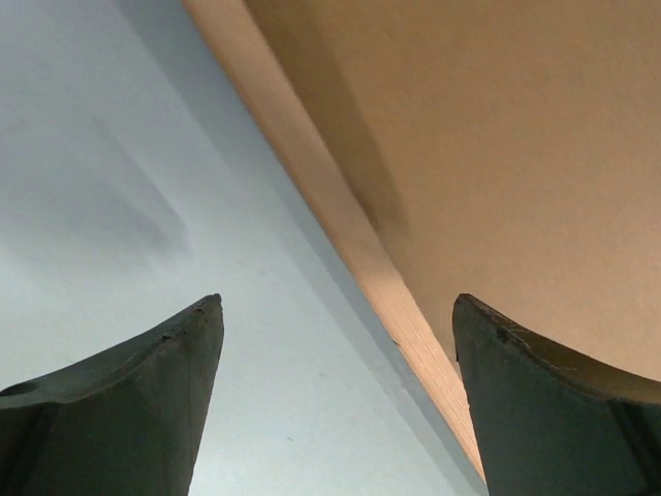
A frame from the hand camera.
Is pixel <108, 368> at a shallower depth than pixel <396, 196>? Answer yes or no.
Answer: Yes
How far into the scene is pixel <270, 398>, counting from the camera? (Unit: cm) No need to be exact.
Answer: ~19 centimetres
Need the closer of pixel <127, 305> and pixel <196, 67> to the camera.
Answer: Pixel <196, 67>
